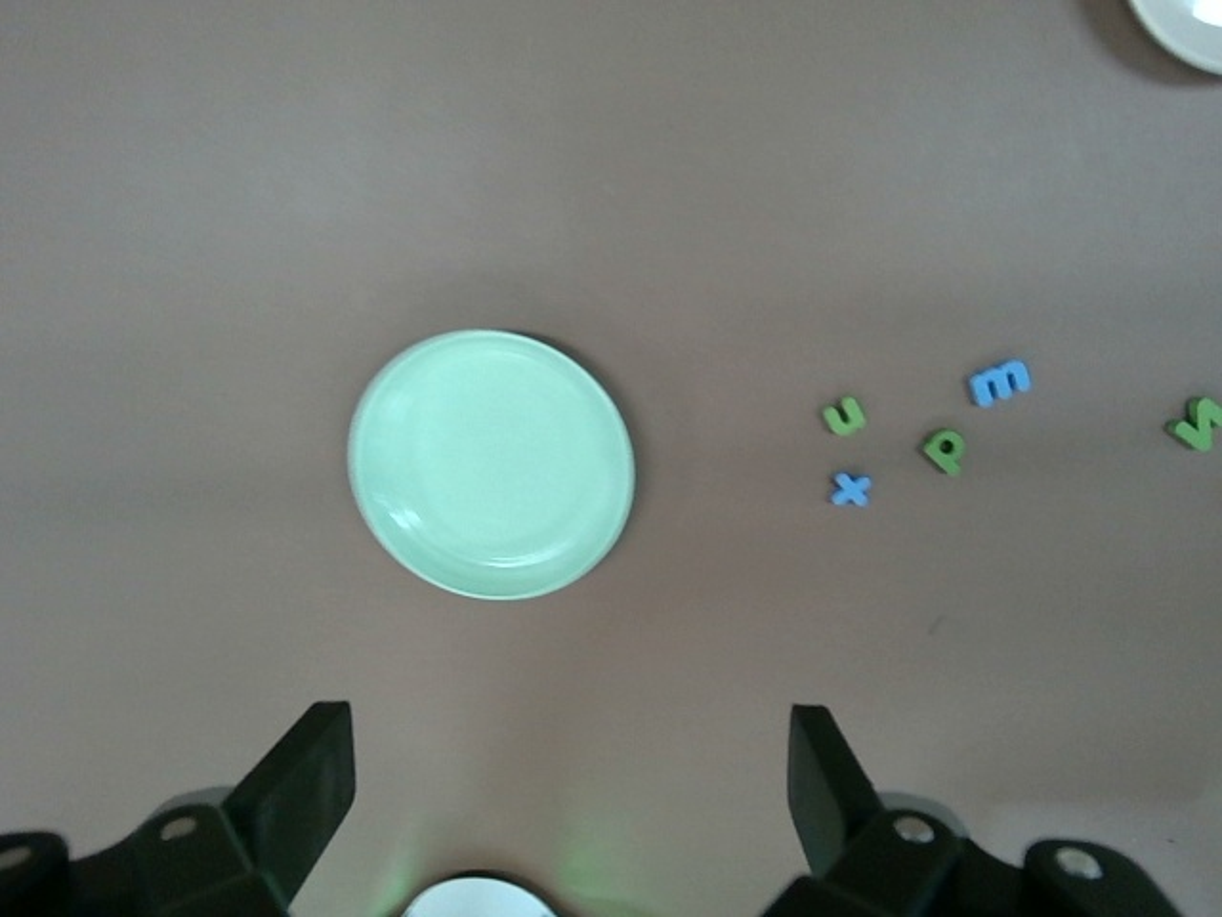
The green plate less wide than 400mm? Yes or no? yes
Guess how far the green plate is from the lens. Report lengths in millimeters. 543mm
